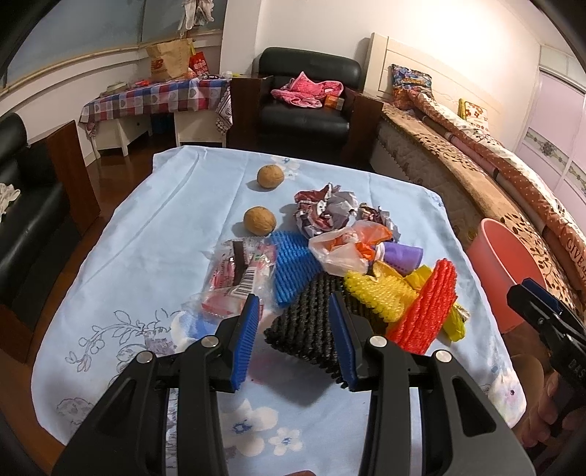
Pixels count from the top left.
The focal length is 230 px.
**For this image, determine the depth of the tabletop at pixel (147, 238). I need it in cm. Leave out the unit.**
22.2

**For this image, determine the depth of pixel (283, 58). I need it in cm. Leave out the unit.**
129.0

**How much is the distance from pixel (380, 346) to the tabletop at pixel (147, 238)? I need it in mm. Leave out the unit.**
256

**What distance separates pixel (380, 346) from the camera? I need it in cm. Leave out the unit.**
7.3

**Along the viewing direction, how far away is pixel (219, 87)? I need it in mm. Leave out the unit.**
1052

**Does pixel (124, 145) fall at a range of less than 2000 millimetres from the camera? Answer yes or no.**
Yes

